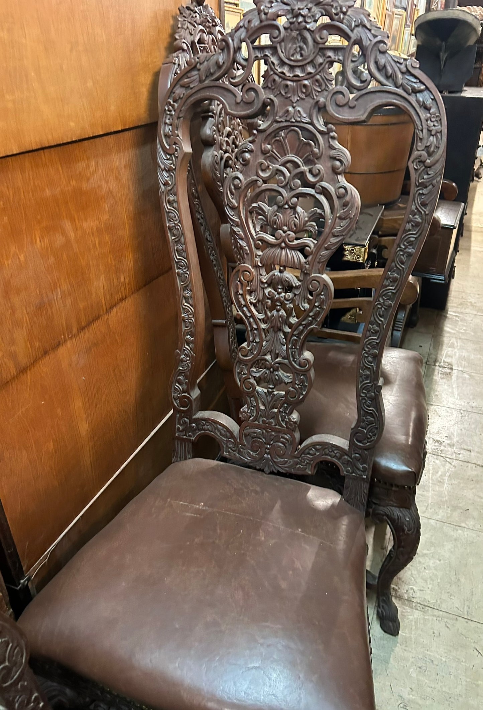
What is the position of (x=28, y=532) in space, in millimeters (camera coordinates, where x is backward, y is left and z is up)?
(-808, 341, -284)

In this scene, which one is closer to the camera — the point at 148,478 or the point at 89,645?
the point at 89,645

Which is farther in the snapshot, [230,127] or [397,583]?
[397,583]

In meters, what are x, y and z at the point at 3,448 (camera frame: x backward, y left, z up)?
(-0.72, 0.34, -0.13)

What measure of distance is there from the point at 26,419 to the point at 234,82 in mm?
608

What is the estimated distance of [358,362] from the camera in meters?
0.88

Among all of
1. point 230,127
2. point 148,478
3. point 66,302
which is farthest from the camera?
point 148,478

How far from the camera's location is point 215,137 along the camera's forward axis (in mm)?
909

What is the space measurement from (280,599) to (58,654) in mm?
324

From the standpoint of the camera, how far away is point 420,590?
1316 millimetres

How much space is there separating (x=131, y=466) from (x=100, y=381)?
0.82 feet

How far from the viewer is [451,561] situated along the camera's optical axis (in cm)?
139

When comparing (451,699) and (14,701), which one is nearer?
(14,701)

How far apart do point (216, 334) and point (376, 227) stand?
1.14m

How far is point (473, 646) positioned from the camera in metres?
1.18

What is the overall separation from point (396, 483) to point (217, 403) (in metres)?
0.60

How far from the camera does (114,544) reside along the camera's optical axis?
0.83 meters

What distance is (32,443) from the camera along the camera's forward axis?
0.78 m

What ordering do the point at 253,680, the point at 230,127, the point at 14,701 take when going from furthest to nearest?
the point at 230,127
the point at 253,680
the point at 14,701

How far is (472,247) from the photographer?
3.82 m

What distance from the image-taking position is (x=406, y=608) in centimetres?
127

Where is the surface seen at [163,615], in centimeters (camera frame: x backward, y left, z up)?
(-72, 11, -37)

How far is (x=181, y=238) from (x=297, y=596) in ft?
2.00
